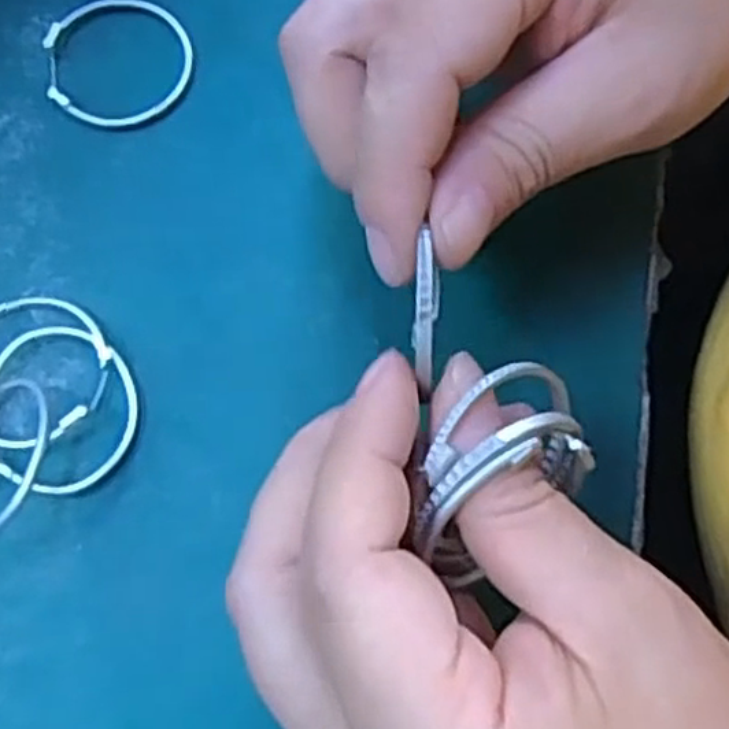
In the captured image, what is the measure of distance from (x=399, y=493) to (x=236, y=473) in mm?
83

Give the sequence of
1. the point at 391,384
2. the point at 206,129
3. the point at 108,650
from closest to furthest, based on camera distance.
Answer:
the point at 391,384, the point at 108,650, the point at 206,129

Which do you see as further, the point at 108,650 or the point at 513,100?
the point at 108,650

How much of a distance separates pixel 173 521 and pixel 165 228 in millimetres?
76

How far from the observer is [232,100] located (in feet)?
0.831

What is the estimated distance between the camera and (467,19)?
16.6 centimetres

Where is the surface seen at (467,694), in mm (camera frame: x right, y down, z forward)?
(15, 48, 145)

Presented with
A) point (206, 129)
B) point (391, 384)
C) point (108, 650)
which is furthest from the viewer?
point (206, 129)

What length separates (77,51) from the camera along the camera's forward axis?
0.257m

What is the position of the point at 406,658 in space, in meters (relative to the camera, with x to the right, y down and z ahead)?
(0.006, 0.043, 0.146)

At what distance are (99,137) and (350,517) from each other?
146 mm

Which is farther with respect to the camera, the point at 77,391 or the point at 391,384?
the point at 77,391

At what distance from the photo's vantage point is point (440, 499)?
0.571ft

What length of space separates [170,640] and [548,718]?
0.360 ft

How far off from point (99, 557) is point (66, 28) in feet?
0.473

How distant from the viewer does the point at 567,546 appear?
170mm

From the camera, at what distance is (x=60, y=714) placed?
226 mm

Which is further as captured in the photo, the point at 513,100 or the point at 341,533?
the point at 513,100

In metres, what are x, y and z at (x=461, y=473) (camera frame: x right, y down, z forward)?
(0.017, 0.019, 0.172)

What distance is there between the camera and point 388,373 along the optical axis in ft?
0.577

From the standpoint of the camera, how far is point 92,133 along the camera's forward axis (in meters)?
0.252

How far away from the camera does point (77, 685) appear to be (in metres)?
0.227
